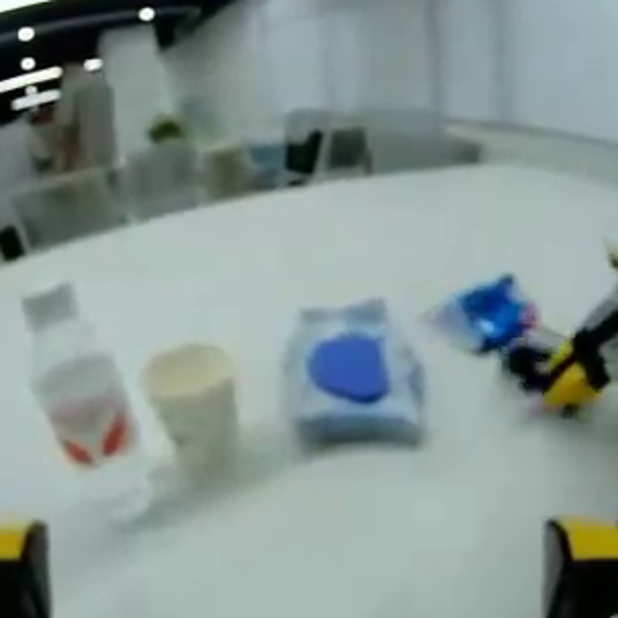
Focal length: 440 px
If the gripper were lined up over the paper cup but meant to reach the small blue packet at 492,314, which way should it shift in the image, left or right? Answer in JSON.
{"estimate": "right"}
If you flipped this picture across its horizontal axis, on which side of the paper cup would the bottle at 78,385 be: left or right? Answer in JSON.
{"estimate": "left"}
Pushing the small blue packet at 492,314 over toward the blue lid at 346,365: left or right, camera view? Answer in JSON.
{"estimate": "left"}
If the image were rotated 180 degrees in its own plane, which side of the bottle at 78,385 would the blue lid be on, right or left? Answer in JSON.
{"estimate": "left"}
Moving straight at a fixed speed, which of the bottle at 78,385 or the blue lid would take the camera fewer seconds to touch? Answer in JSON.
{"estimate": "the bottle"}
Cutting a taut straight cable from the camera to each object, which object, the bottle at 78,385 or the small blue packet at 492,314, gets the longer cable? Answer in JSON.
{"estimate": "the small blue packet"}
